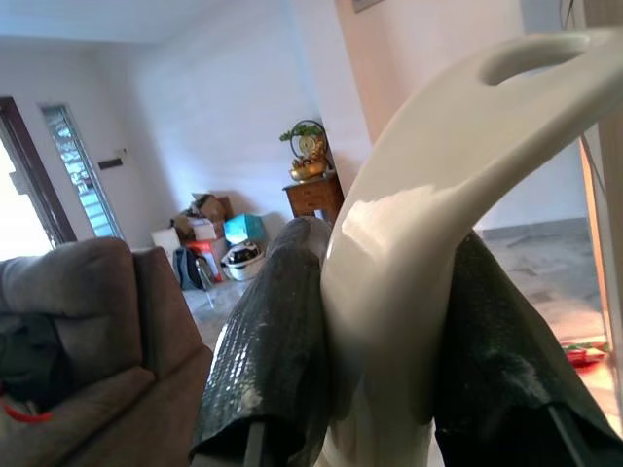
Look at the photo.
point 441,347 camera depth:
6.3 centimeters
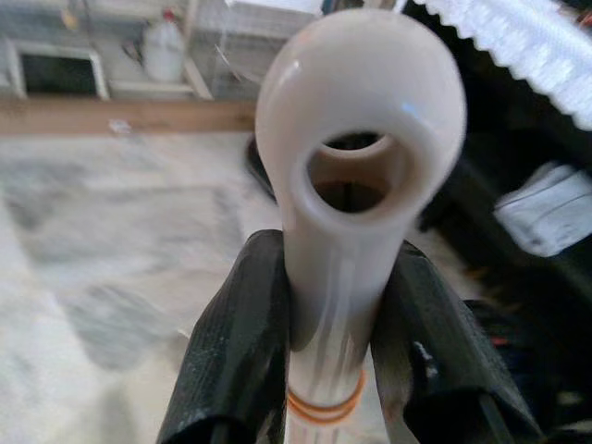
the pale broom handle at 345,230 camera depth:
6.1 centimeters
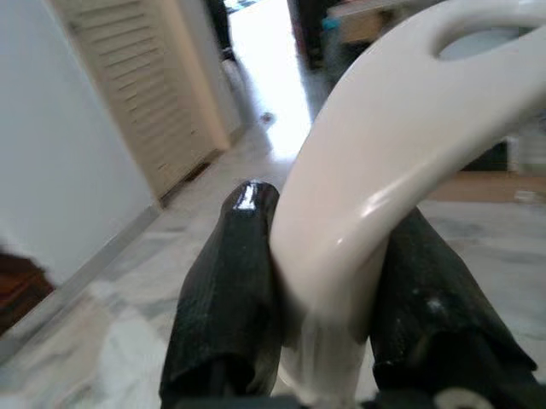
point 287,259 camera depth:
6.2 centimeters
